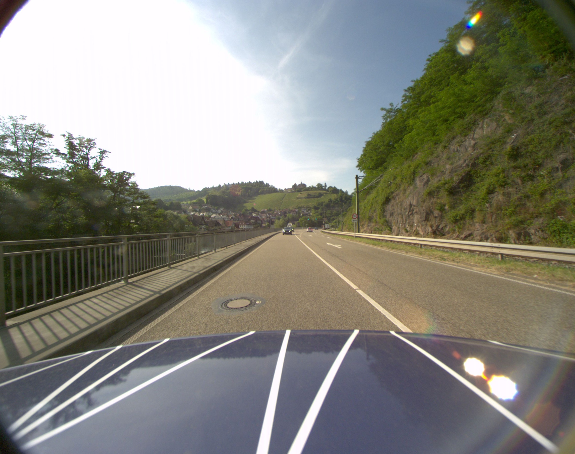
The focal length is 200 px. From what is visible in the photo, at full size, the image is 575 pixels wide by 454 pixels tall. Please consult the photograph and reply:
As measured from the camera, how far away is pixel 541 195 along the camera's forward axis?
12490mm

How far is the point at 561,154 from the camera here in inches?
467

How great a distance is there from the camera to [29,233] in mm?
19848

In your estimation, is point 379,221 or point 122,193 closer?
point 379,221

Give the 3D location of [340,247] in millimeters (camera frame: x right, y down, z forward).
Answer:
(3923, 1381, 15156)

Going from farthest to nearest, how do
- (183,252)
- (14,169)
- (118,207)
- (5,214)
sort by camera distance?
(118,207), (14,169), (5,214), (183,252)

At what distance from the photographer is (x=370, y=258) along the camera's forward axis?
32.6ft

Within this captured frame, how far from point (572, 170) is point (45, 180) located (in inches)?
1899

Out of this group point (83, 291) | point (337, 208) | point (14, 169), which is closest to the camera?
point (83, 291)

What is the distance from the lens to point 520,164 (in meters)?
13.7

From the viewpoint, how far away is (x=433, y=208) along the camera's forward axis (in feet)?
67.5

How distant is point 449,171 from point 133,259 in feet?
78.9

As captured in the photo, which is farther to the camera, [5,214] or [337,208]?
[337,208]

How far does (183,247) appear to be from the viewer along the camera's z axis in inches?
319

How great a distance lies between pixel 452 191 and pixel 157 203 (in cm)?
5299

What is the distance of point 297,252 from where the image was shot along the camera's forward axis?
12820 mm

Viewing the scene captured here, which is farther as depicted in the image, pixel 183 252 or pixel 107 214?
pixel 107 214

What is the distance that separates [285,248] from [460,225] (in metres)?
15.1

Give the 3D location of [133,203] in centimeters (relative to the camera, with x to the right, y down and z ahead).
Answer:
(-3204, -525, 4160)

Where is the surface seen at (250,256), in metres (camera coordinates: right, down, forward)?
(-2.19, 1.59, 11.63)

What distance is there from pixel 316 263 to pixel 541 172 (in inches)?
620

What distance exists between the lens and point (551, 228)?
11.4 metres

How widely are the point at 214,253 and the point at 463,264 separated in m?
11.4
